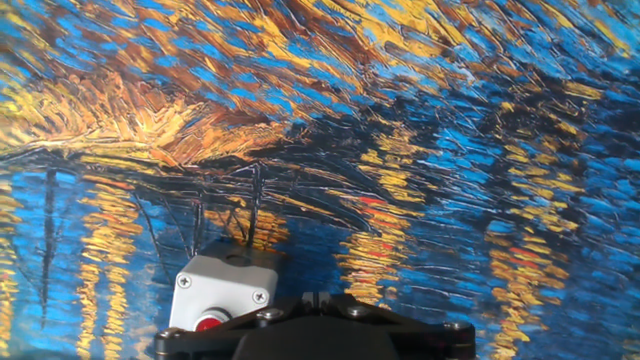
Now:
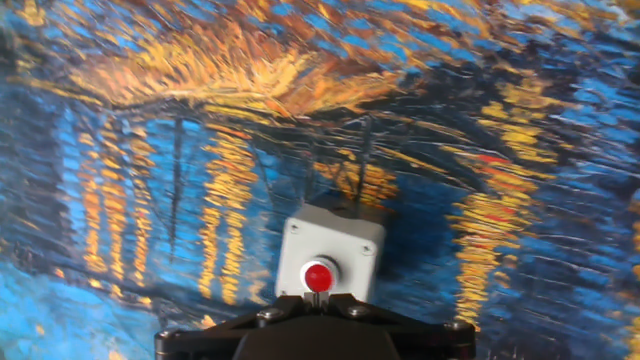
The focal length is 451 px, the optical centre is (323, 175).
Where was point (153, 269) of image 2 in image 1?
[20, 335]
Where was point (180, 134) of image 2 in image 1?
[52, 187]
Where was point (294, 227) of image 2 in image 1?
[184, 281]
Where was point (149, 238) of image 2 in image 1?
[15, 301]
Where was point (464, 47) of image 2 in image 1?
[343, 101]
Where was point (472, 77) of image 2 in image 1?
[351, 128]
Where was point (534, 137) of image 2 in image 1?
[405, 180]
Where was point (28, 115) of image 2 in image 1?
out of view
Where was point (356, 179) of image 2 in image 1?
[247, 225]
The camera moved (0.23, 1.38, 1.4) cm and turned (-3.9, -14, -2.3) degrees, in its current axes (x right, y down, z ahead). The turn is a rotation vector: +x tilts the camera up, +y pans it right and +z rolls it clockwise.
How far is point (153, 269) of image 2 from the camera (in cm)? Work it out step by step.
Same point in image 1: (20, 335)
Lens distortion: small
Without the rotation = (20, 335) rotated by (3.9, 14, 2.3) degrees = (159, 276)
Parallax in y = 276 - 269 = 7 px, too small to triangulate
Depth by eye ≈ 52.2 cm
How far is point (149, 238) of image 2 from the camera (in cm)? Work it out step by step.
Same point in image 1: (15, 301)
Lens distortion: small
Without the rotation = (15, 301) rotated by (3.9, 14, 2.3) degrees = (156, 247)
Parallax in y = 247 - 238 = 9 px, too small to triangulate
Depth by eye ≈ 51.3 cm
